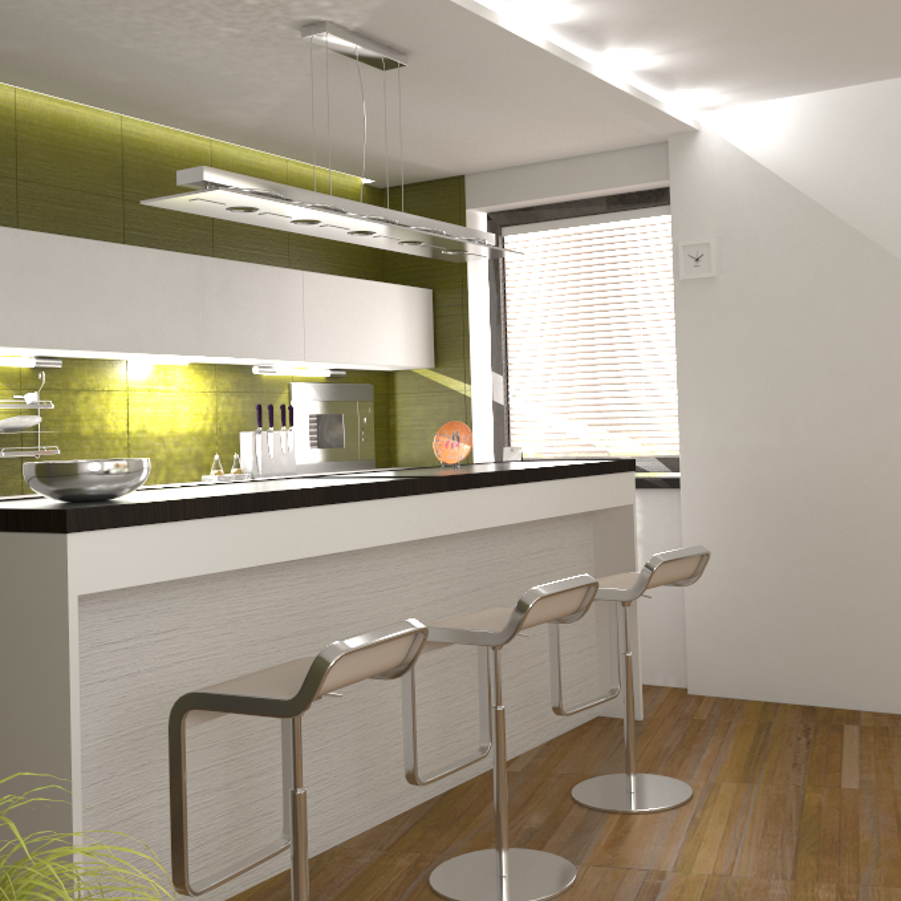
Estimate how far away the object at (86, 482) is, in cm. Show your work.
Edge pixels: (22, 476), (149, 473)
Real span ≈ 33.3 cm
Apparent span = √((149 - 22)² + (476 - 473)²) = 127 px
Focal length ≈ 1180 px
Depth = focal length × real span / apparent span = 1180 × 33.3 / 127 = 309.4 cm
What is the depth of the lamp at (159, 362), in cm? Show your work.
Edge pixels: (128, 361), (188, 363)
Real span ≈ 26.5 cm
Apparent span = √((188 - 128)² + (363 - 361)²) = 60 px
Depth = focal length × real span / apparent span = 1180 × 26.5 / 60 = 521.2 cm
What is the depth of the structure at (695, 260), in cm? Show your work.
Edge pixels: (697, 241), (697, 278)
Real span ≈ 17.4 cm
Apparent span = 278 - 241 = 37 px
Depth = focal length × real span / apparent span = 1180 × 17.4 / 37 = 554.9 cm
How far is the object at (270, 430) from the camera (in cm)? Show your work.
Edge pixels: (271, 404), (270, 458)
Real span ≈ 25.5 cm
Apparent span = √((271 - 270)² + (458 - 404)²) = 54 px
Depth = focal length × real span / apparent span = 1180 × 25.5 / 54 = 557.2 cm
